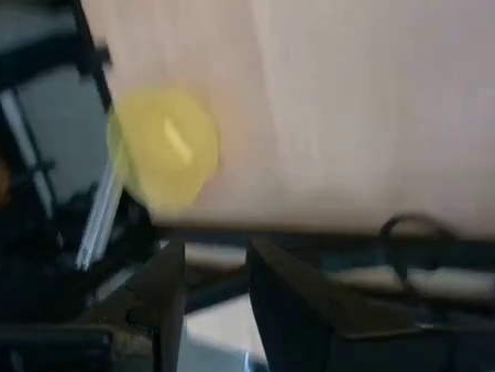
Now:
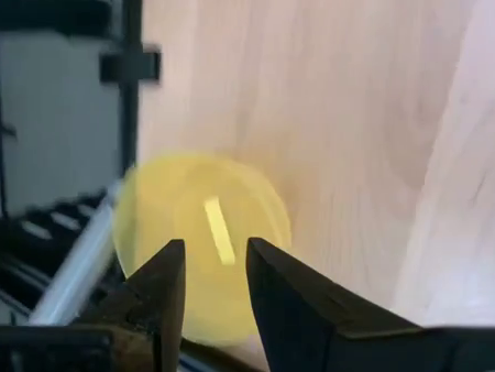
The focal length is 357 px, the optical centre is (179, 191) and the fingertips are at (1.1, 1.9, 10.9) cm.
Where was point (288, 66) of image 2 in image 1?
[174, 23]
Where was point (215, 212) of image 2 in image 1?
[171, 131]
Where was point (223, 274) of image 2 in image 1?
[188, 169]
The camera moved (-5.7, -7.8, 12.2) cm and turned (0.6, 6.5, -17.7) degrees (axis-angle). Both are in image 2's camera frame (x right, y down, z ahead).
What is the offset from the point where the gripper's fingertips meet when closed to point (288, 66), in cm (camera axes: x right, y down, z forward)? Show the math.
In image 1: (174, 23)
Lens distortion: small
With the camera's turn undone = (174, 23) rotated by (-0.6, -6.5, 17.7) degrees = (185, 28)
Disparity in x = 185 - 288 = -103 px
Pixels from centre = 185 - 179 = 6 px
Depth = (focal length × move right - pixels from centre × move ahead) / disparity = (357 × (-5.7) - 6 × 12.2) / (-103) = (-2034.9 - 73.2) / (-103) = -2108.1 / (-103) = 20.5 cm
Right of the camera = (x - centre x) × depth / focal length = (288 - 179) × 20.5 / 357 = 6.3 cm
Down from the camera = (y - centre y) × depth / focal length = (66 - 191) × 20.5 / 357 = -7.2 cm
Offset = (right, down, depth) - fingertips = (6.3, -7.2, 20.5) - (1.1, 1.9, 10.9) = (5.2, -9.1, 9.6) cm
Would the fingertips close on that exact spot? no
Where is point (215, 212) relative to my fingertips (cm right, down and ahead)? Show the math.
In image 1: (171, 131)
Lens distortion: small
With the camera's turn undone = (171, 131) rotated by (-0.6, -6.5, 17.7) degrees = (149, 129)
Disparity in y = 129 - 212 = -83 px
Pixels from centre = 129 - 191 = -62 px
Depth = (focal length × move down - pixels from centre × move ahead) / disparity = (357 × (-7.8) - (-62) × 12.2) / (-83) = (-2784.6 - (-756.4)) / (-83) = -2028.2 / (-83) = 24.4 cm
Right of the camera = (x - centre x) × depth / focal length = (215 - 179) × 24.4 / 357 = 2.5 cm
Down from the camera = (y - centre y) × depth / focal length = (212 - 191) × 24.4 / 357 = 1.4 cm
Offset = (right, down, depth) - fingertips = (2.5, 1.4, 24.4) - (1.1, 1.9, 10.9) = (1.4, -0.5, 13.5) cm
Would the fingertips close on that exact spot? no
